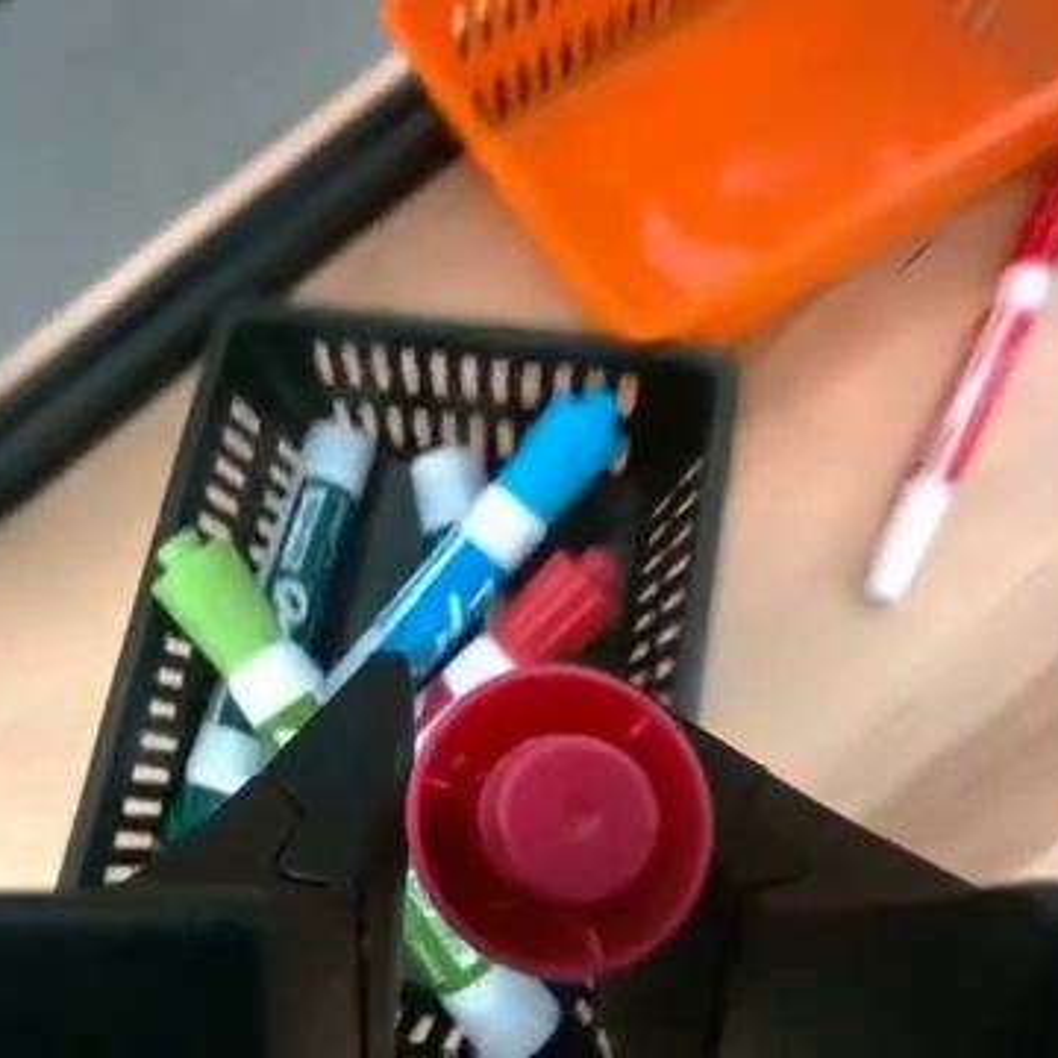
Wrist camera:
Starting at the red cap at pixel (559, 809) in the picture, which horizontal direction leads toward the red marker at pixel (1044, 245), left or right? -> Right
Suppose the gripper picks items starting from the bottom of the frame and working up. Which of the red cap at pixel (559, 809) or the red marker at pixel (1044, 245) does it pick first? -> The red cap
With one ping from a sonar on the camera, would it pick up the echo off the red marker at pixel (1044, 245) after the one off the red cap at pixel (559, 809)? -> Yes
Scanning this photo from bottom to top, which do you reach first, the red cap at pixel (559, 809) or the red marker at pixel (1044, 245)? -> The red cap
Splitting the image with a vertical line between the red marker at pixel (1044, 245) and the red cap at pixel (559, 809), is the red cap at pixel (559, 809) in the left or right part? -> Left
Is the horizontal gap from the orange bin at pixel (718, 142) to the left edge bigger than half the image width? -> Yes
